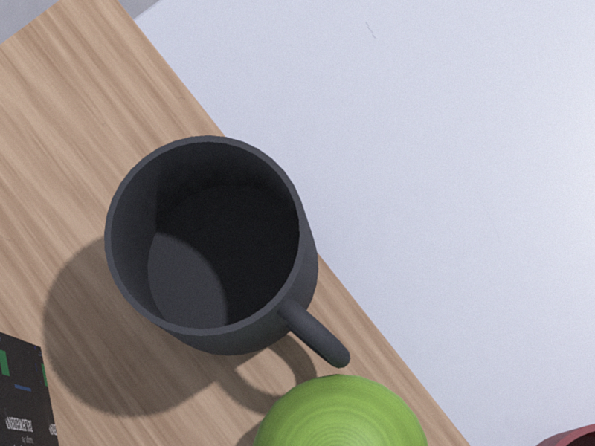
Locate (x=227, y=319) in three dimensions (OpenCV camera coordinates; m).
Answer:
(-0.035, 0.048, 0.669)

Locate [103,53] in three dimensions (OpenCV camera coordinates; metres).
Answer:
(-0.103, -0.090, 0.705)

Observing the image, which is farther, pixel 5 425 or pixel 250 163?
pixel 250 163

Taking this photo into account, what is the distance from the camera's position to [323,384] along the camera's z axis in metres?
0.61

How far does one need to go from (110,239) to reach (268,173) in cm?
8.1

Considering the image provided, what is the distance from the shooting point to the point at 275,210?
678 mm

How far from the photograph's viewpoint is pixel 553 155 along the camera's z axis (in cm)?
67.8

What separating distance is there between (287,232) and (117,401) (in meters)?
0.12

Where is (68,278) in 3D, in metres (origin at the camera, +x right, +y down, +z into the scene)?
(-0.117, 0.028, 0.683)

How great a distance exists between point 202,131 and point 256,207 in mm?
50

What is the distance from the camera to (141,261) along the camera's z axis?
2.170 ft

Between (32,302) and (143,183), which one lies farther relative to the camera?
(32,302)

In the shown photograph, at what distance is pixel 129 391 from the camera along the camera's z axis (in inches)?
26.38

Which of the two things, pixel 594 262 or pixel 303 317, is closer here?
pixel 303 317

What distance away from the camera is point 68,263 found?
2.247ft

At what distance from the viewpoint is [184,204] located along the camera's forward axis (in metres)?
0.68

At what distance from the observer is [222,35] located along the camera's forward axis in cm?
70.3

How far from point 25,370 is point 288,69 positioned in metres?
0.20

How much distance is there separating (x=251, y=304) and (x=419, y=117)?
130 millimetres

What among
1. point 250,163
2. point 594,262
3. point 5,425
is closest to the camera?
point 5,425

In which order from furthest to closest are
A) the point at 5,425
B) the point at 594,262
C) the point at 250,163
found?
the point at 594,262, the point at 250,163, the point at 5,425

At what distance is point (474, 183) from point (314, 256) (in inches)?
3.88

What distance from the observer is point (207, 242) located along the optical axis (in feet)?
2.22
